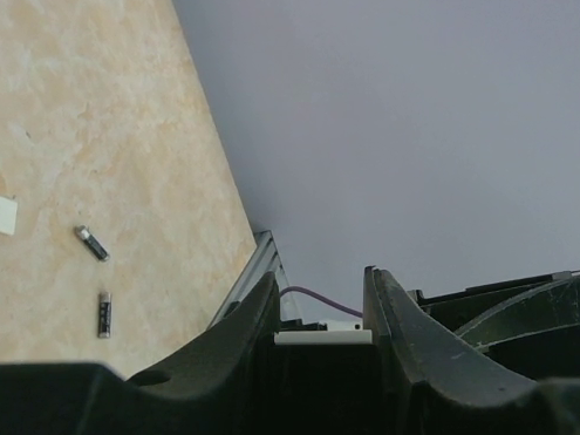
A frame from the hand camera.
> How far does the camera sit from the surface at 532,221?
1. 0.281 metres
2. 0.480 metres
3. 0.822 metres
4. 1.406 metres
3. 0.822 metres
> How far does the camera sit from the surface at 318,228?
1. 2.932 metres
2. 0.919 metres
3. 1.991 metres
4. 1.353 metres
2. 0.919 metres
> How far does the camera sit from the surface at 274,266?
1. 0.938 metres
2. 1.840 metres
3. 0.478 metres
1. 0.938 metres
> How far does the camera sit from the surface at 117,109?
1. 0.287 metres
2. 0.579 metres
2. 0.579 metres
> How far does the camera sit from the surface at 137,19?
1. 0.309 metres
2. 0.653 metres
2. 0.653 metres
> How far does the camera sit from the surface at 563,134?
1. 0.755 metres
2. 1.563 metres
1. 0.755 metres
